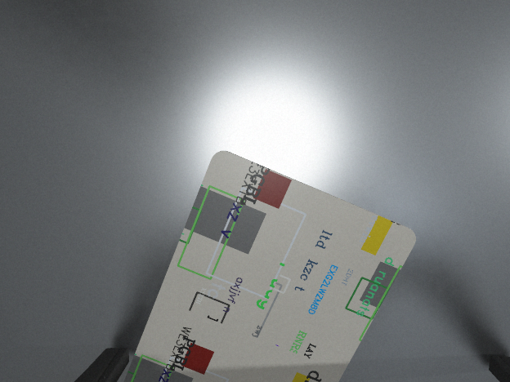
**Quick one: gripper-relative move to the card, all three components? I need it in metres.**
Go 0.012 m left, 0.018 m up and 0.000 m back.

